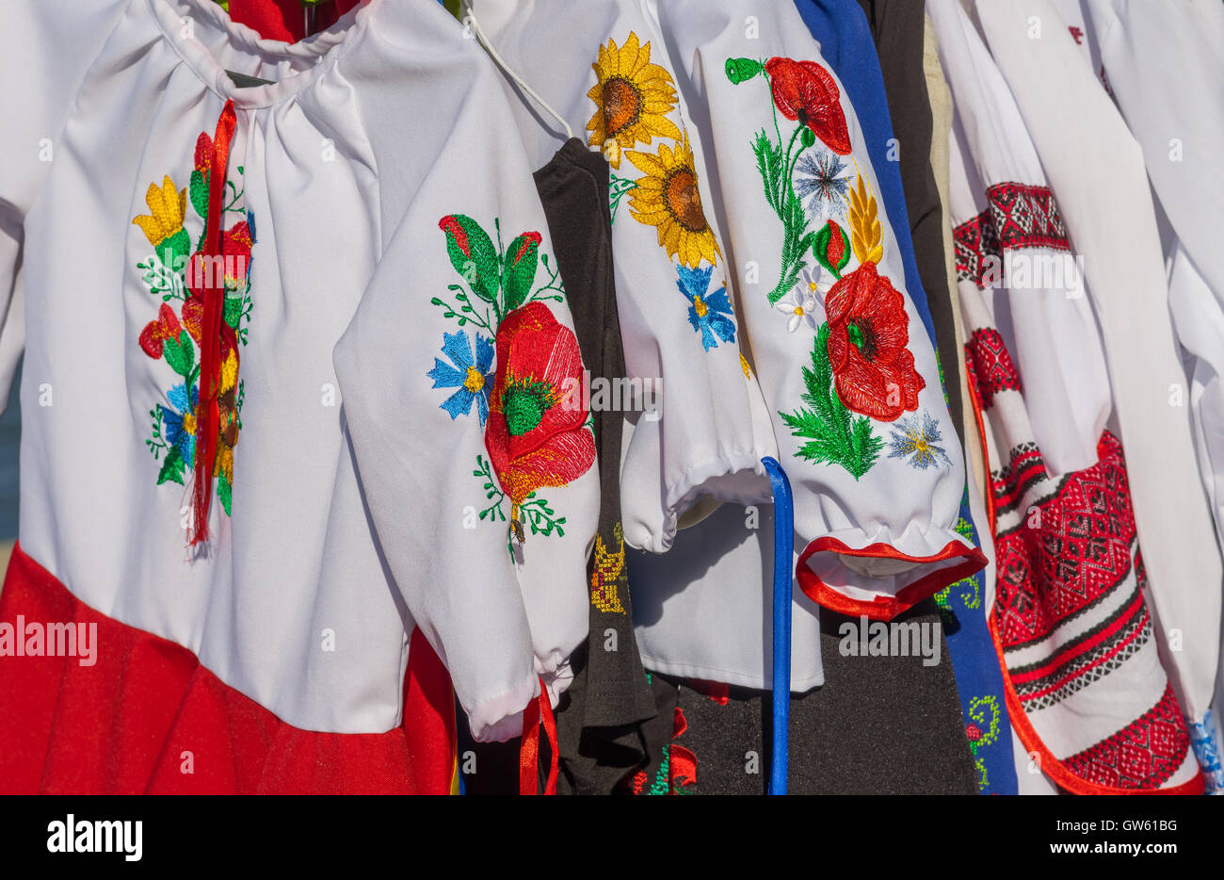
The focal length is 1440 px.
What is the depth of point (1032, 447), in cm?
89.6
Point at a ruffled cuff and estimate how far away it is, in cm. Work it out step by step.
Location: (884, 570)
Opposite edges: (798, 579), (984, 558)
Size in the image = √((984 - 798)² + (579 - 558)²) = 187 px
Actual size ≈ 9.8 cm
Depth = focal length · actual size / size in the image = 1440 · 9.8 / 187 = 75.5 cm
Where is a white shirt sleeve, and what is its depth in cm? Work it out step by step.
Location: (476, 415)
Opposite edges: (447, 33), (501, 734)
Size in the image = √((501 - 447)² + (734 - 33)²) = 703 px
Actual size ≈ 34.9 cm
Depth = focal length · actual size / size in the image = 1440 · 34.9 / 703 = 71.5 cm
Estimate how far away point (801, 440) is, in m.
0.75
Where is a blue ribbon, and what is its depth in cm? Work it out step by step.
Location: (781, 620)
Opposite edges: (781, 465), (781, 791)
Size in the image = 791 - 465 = 326 px
Actual size ≈ 17.0 cm
Depth = focal length · actual size / size in the image = 1440 · 17.0 / 326 = 75.1 cm
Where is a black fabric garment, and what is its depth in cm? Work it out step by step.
Location: (610, 639)
Opposite edges: (575, 138), (595, 790)
Size in the image = √((595 - 575)² + (790 - 138)²) = 652 px
Actual size ≈ 34.9 cm
Depth = focal length · actual size / size in the image = 1440 · 34.9 / 652 = 77.1 cm
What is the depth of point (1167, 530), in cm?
91.3
